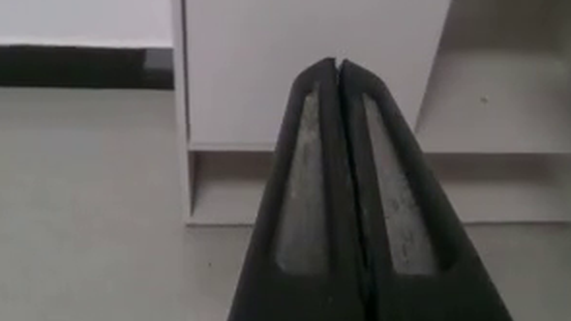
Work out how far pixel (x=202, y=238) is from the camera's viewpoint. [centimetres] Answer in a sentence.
Relative to the camera, pixel (x=202, y=238) sits at a depth of 80.9 centimetres.
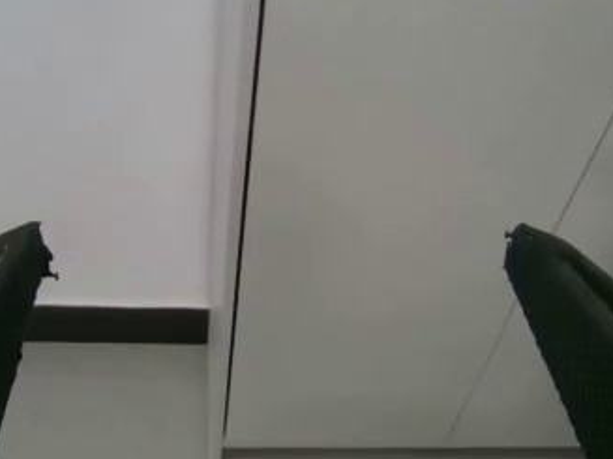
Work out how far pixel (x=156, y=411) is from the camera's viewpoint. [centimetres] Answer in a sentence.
Relative to the camera, pixel (x=156, y=411) sits at a depth of 84.5 centimetres.
